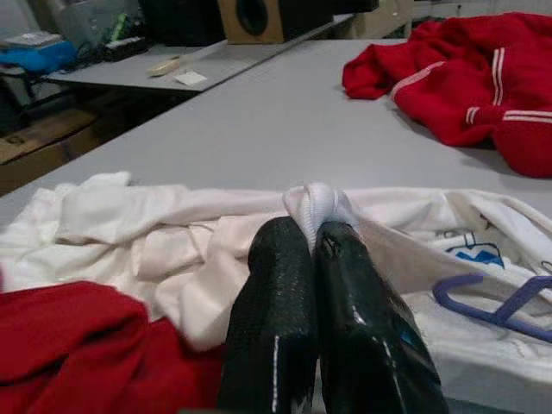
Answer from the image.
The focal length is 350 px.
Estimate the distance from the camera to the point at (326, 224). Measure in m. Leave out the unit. 0.085
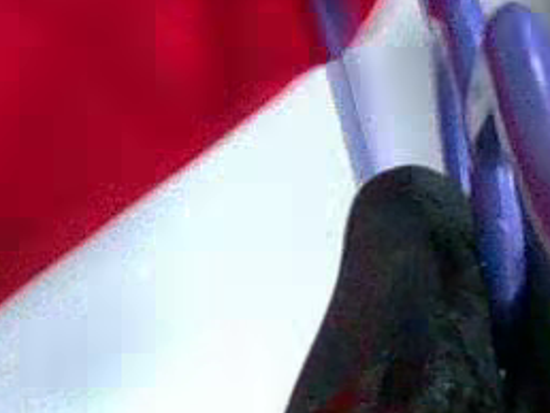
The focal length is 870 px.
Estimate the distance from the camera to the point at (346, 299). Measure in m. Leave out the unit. 0.073
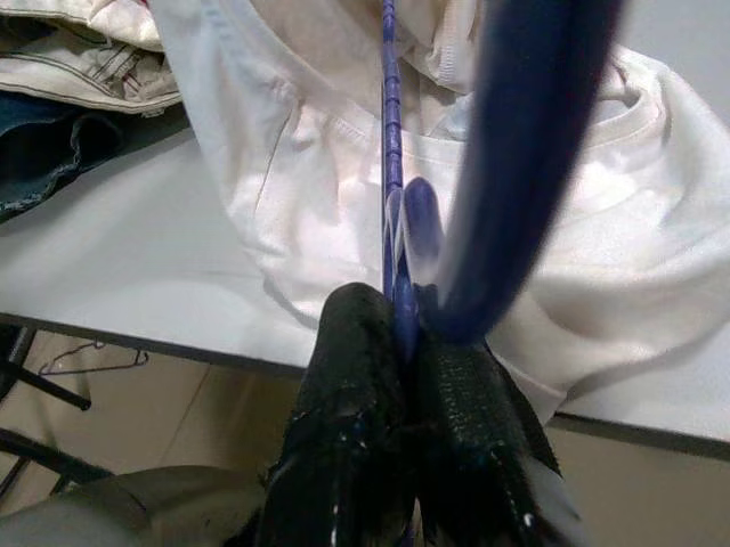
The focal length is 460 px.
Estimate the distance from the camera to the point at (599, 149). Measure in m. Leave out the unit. 0.205
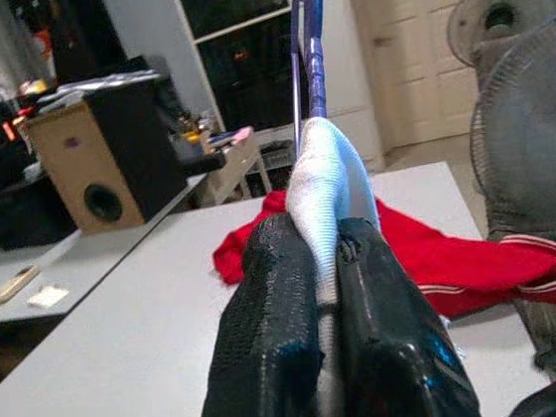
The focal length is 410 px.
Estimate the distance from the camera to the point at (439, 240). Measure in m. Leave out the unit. 0.535
